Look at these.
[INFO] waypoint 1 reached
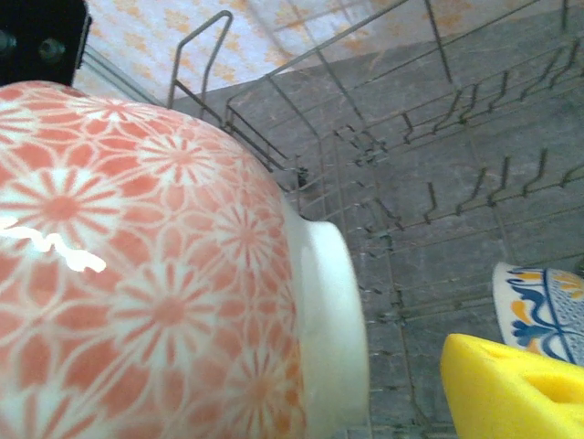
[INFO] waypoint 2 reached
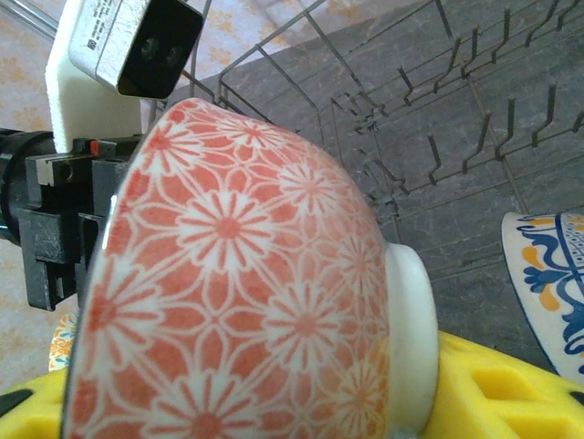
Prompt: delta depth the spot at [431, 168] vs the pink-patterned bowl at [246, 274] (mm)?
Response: Approximately 331 millimetres

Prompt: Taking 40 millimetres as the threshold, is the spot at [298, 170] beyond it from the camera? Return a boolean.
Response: True

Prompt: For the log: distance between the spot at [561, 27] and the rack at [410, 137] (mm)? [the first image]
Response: Approximately 201 millimetres

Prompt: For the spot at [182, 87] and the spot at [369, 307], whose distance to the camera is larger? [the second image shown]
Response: The spot at [182, 87]

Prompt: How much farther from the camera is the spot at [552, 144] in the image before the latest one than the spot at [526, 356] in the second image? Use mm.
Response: 76 millimetres

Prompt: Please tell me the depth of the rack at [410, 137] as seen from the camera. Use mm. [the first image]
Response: Approximately 456 millimetres

